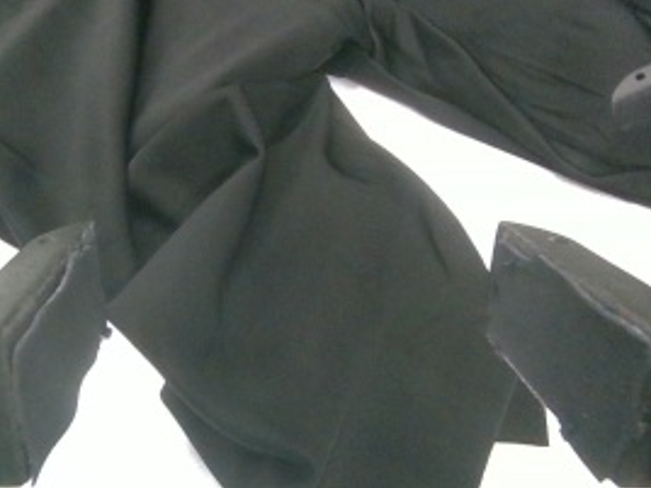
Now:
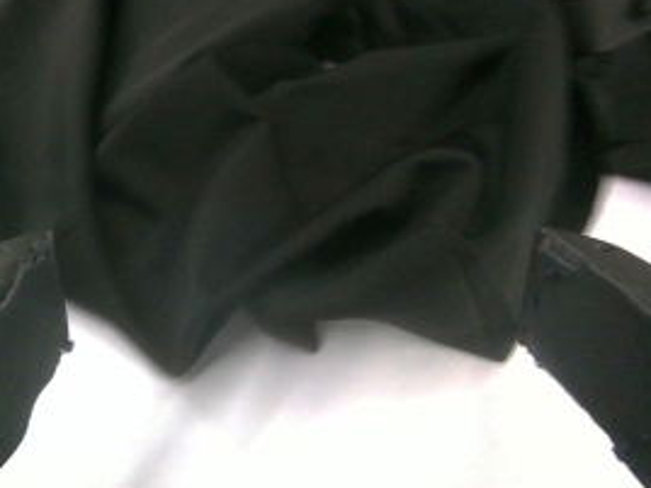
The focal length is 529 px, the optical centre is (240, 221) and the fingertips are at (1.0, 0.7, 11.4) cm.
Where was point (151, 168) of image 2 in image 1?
[180, 185]
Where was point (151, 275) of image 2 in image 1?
[175, 284]
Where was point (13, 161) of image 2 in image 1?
[50, 172]
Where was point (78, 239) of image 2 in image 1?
[114, 252]
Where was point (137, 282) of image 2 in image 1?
[162, 290]
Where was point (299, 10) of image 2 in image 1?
[325, 30]
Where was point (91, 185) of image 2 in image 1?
[124, 200]
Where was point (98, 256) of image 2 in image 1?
[129, 267]
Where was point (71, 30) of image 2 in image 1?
[104, 43]
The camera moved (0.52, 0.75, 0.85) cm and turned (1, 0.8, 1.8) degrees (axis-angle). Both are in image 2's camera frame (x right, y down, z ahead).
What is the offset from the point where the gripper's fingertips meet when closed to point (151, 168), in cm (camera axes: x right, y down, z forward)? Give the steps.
Same point in image 1: (180, 185)
Lens distortion: small
With the camera's turn undone = (180, 185) rotated by (-1, -0.8, -1.8) degrees = (172, 196)
Shift in y = 196 - 168 = 28 px
Pixels from centre = 196 - 221 = -25 px
Depth = (focal length * move down - pixels from centre * move ahead) / shift = (529 * 0.75 - (-25) * 0.85) / 28 = (396.75 - (-21.25)) / 28 = 418 / 28 = 14.9 cm
Right of the camera = (x - centre x) * depth / focal length = (151 - 240) * 14.9 / 529 = -2.5 cm
Down from the camera = (y - centre y) * depth / focal length = (168 - 221) * 14.9 / 529 = -1.5 cm
Offset = (right, down, depth) - fingertips = (-2.5, -1.5, 14.9) - (1.0, 0.7, 11.4) = (-3.5, -2.2, 3.5) cm
Between the fingers? no
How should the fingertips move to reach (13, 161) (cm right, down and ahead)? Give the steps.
Same point in image 1: (50, 172)
Lens distortion: small
With the camera's turn undone = (50, 172) rotated by (-1, -0.8, -1.8) degrees = (41, 187)
Shift in x = 41 - 13 = 28 px
Pixels from centre = 41 - 240 = -199 px
Depth = (focal length * move right - pixels from centre * move ahead) / shift = (529 * 0.52 - (-199) * 0.85) / 28 = (275.08 - (-169.15)) / 28 = 444.23 / 28 = 15.9 cm
Right of the camera = (x - centre x) * depth / focal length = (13 - 240) * 15.9 / 529 = -6.8 cm
Down from the camera = (y - centre y) * depth / focal length = (161 - 221) * 15.9 / 529 = -1.8 cm
Offset = (right, down, depth) - fingertips = (-6.8, -1.8, 15.9) - (1.0, 0.7, 11.4) = (-7.8, -2.5, 4.5) cm
Between the fingers? no
